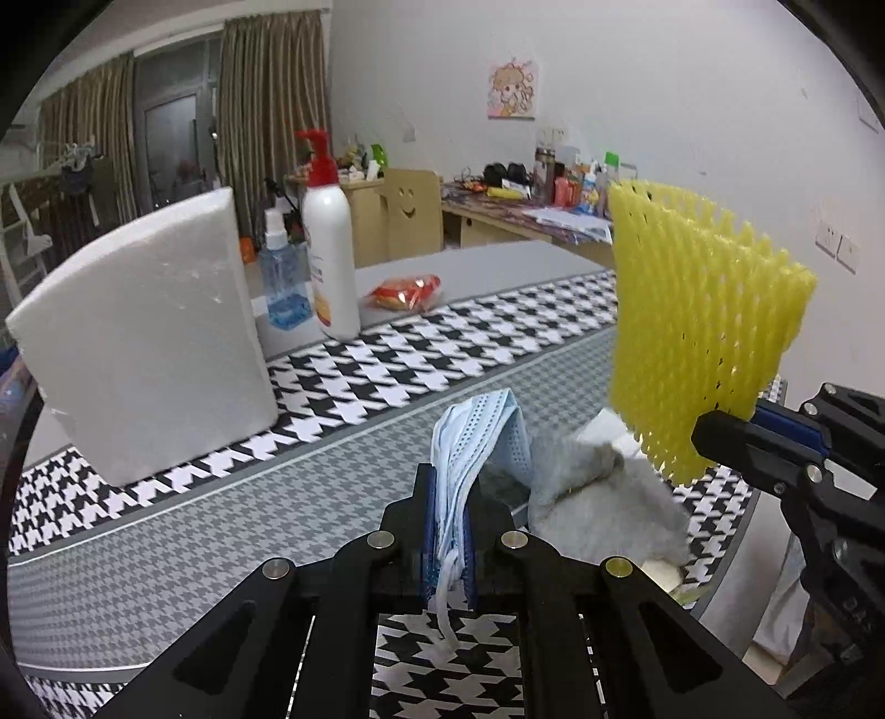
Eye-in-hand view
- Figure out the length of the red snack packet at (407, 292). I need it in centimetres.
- 8 centimetres
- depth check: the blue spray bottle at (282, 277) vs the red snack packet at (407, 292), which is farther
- The red snack packet
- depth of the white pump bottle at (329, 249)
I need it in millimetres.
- 261 millimetres
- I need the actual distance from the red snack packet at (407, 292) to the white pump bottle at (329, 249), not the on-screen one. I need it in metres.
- 0.11 metres
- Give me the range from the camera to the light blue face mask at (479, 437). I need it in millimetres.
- 121 millimetres
